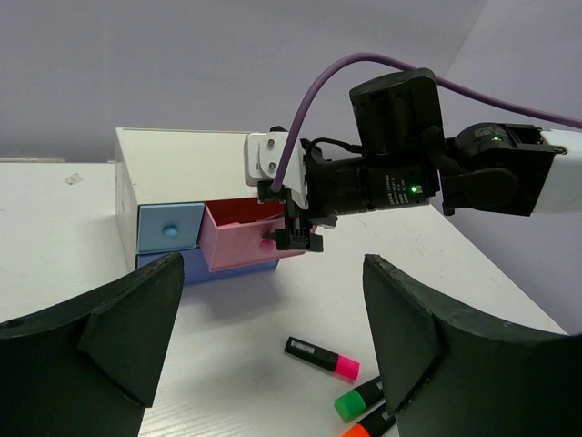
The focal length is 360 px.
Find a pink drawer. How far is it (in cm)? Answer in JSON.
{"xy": [235, 228], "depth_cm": 41.1}
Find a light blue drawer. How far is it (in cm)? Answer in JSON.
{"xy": [168, 228], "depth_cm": 43.0}
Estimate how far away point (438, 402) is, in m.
0.07
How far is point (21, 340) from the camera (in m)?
0.06
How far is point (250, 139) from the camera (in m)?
0.30
